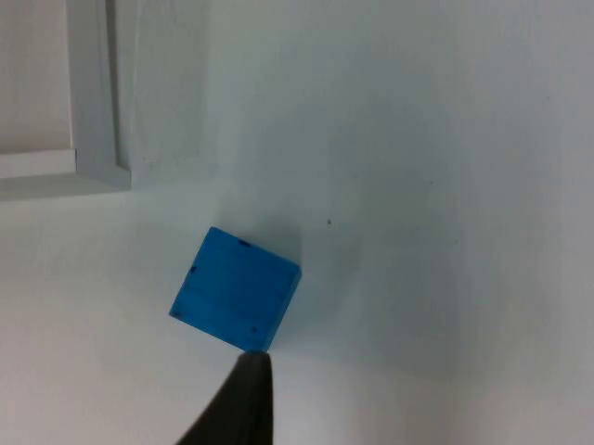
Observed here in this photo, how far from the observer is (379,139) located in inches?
13.35

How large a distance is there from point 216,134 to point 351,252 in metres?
0.109

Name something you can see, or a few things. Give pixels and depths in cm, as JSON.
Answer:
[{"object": "table", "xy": [418, 185], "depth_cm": 33.3}]

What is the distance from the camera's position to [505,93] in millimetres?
338

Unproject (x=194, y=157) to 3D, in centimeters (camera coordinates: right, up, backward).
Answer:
(-6.2, 5.0, -34.5)

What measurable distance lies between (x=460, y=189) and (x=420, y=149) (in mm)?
33

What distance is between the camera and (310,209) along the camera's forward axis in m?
0.335

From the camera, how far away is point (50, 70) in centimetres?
35.9

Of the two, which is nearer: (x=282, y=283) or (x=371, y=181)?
(x=282, y=283)

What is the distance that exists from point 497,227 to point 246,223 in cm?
14.5

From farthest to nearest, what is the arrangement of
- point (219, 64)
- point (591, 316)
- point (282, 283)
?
point (219, 64)
point (591, 316)
point (282, 283)

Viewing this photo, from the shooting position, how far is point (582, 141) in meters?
0.331

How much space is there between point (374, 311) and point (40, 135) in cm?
23.1

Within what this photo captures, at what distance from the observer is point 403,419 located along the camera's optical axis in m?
0.314

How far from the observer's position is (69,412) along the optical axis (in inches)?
12.86

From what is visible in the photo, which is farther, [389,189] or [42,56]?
[42,56]

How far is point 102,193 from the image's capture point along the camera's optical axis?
341mm

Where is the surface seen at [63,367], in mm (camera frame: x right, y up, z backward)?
(-135, -75, -331)
